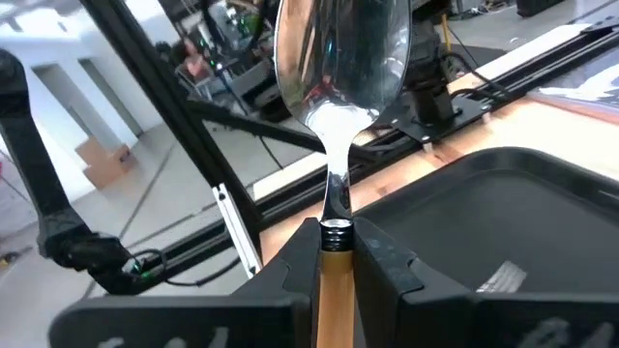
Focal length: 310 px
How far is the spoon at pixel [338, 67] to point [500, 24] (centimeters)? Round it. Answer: about 406 cm
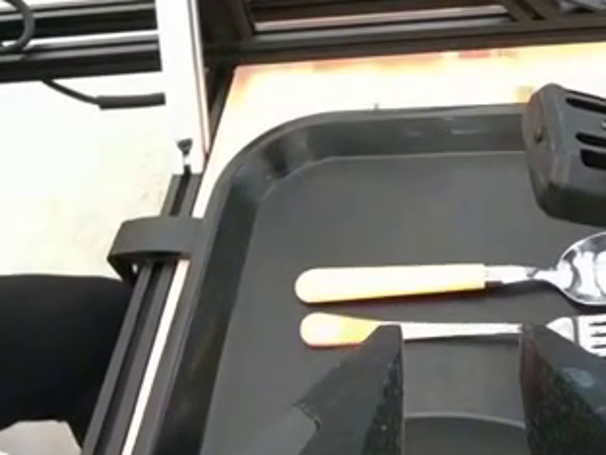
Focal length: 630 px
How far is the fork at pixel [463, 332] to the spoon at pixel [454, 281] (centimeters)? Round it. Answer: about 3 cm
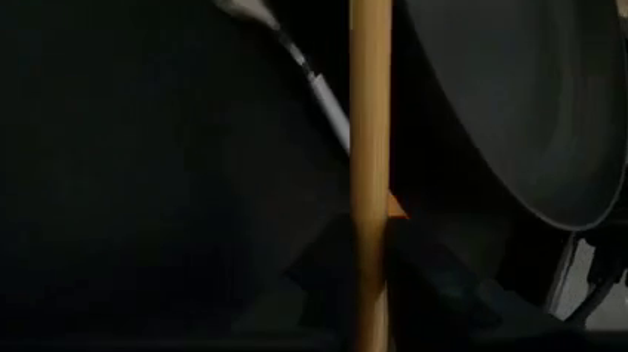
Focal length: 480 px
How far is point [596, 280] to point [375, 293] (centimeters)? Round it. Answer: about 23 cm
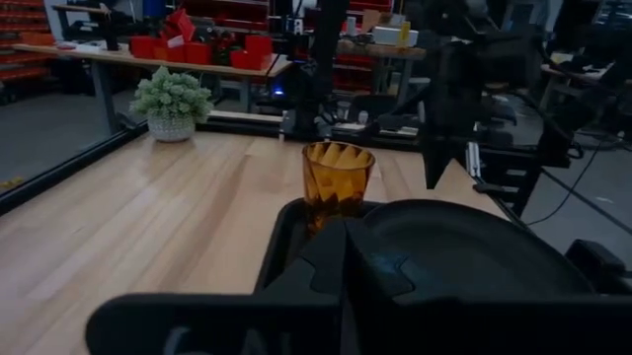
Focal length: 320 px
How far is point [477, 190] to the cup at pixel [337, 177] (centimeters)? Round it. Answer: about 39 cm
